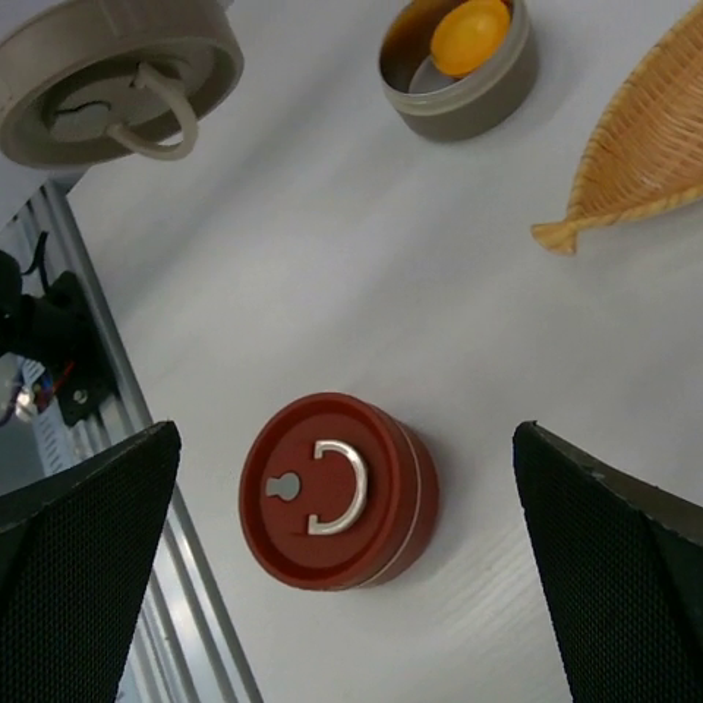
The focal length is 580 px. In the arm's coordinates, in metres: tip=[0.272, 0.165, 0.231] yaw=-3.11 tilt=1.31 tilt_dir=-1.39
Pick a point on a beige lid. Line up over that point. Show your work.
Beige lid: pixel (98, 79)
Spot straight below the gripper: (530, 523)
Offset right in the picture ≈ -0.096 m
Offset up in the picture ≈ 0.150 m
Picture right, in the arm's axes = (cos(yaw), sin(yaw)) = (cos(-3.11), sin(-3.11)) = (-1.000, -0.032)
Picture up, in the arm's axes = (-sin(yaw), cos(yaw)) = (0.032, -1.000)
Move = offset right · picture right + offset up · picture up = -0.096 · (-1.000, -0.032) + 0.150 · (0.032, -1.000) = (0.101, -0.147) m
Target = tip + move = (0.272, 0.165) + (0.101, -0.147) = (0.373, 0.018) m
Distance to move = √(0.101² + (-0.147)²) = 0.178 m
Already lined up (within 0.02 m)? 0.178 ≥ 0.02, so no
